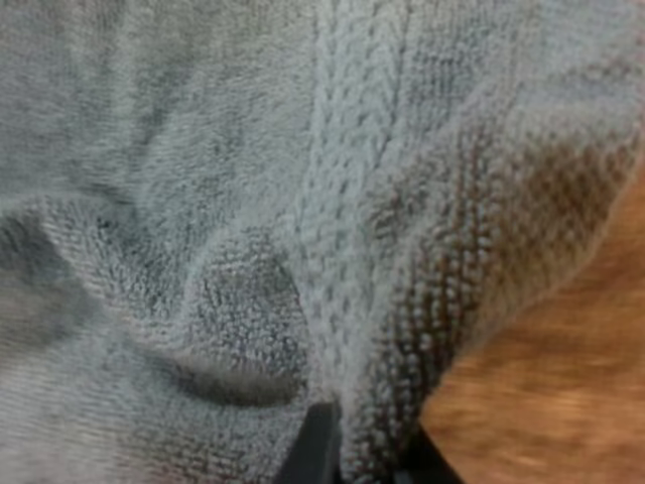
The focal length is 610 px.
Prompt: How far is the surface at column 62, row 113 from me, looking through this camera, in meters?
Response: 0.175

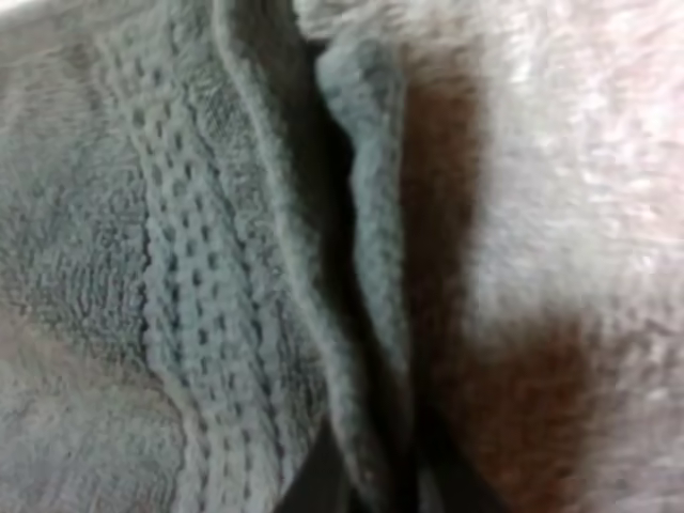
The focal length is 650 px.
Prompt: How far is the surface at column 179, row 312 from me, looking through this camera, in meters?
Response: 0.135

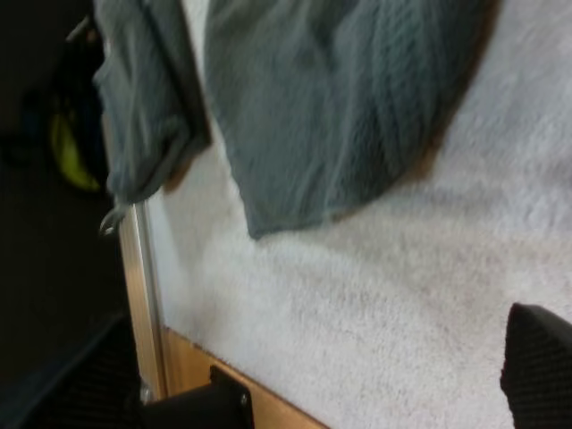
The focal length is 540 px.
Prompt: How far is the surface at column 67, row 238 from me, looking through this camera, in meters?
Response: 1.378

